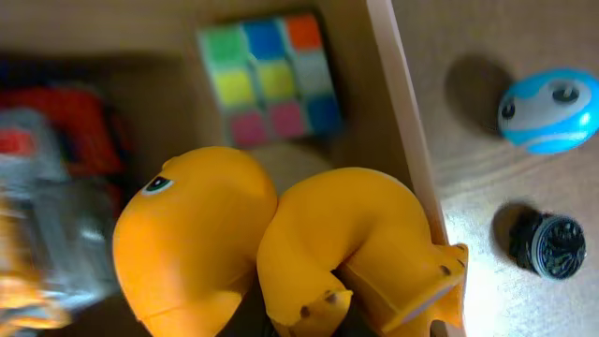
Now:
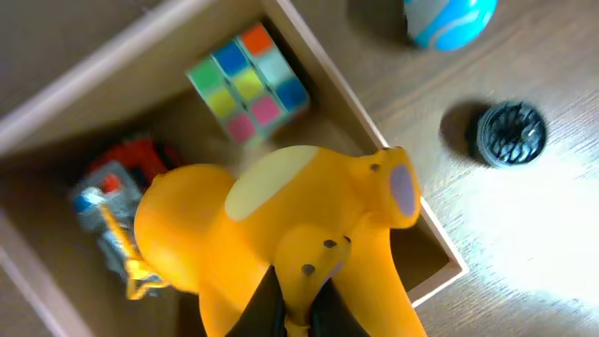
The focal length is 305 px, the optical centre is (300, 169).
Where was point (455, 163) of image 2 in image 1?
[496, 257]
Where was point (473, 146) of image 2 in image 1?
[518, 247]
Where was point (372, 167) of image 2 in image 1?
moved
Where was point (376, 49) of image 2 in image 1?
[461, 125]
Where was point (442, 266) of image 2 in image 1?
out of view
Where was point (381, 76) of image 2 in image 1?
[458, 153]
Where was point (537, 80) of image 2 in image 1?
[573, 199]
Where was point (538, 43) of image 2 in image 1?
[580, 168]
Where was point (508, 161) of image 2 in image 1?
[551, 272]
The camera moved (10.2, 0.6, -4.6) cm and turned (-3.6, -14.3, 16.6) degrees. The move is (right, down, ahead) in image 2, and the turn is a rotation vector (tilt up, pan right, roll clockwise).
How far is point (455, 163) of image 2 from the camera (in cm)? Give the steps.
Same point in image 1: (496, 257)
Lens distortion: small
With the camera's turn undone = (496, 257) rotated by (3.6, 14.3, -16.6) degrees = (643, 170)
Disparity in x = 643 - 455 = 188 px
Pixels from centre = 643 - 300 = 343 px
Depth = (focal length * move right - pixels from centre * move ahead) / disparity = (305 * 10.2 - 343 * (-4.6)) / 188 = (3111 - (-1577.8)) / 188 = 4688.8 / 188 = 24.9 cm
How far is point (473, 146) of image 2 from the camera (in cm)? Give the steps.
Same point in image 1: (518, 247)
Lens distortion: small
With the camera's turn undone = (518, 247) rotated by (3.6, 14.3, -16.6) degrees = (674, 150)
Disparity in x = 674 - 473 = 201 px
Pixels from centre = 674 - 300 = 374 px
Depth = (focal length * move right - pixels from centre * move ahead) / disparity = (305 * 10.2 - 374 * (-4.6)) / 201 = (3111 - (-1720.4)) / 201 = 4831.4 / 201 = 24.0 cm
